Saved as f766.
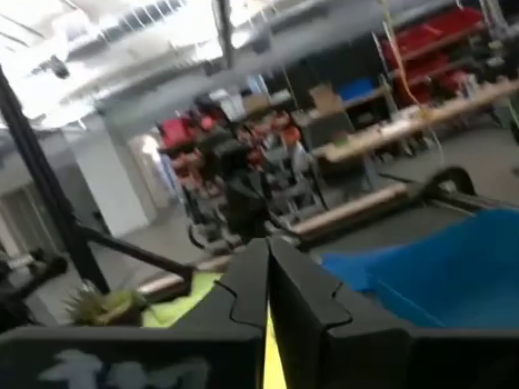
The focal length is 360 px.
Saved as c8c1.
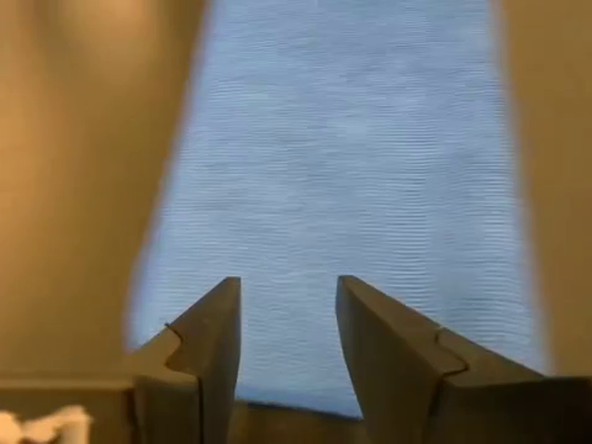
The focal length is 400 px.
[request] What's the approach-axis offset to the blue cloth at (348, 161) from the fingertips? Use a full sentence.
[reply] The forward offset of the blue cloth at (348, 161) from the gripper's fingertips along the gripper's axis is 81 mm.
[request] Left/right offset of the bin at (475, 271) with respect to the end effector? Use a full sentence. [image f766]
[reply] Lining my fingers up with the bin at (475, 271) takes a sideways move of 288 mm right.
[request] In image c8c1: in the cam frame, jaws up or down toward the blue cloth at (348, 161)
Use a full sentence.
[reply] Pointing the TCP at the blue cloth at (348, 161) means moving it in the image up.
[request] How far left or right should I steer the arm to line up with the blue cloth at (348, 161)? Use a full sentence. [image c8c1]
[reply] Centering the tool tip on the blue cloth at (348, 161) calls for a sideways translation of 33 mm right.
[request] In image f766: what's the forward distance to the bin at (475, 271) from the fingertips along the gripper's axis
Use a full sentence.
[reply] The approach depth from the fingertips to the bin at (475, 271) is about 281 mm.
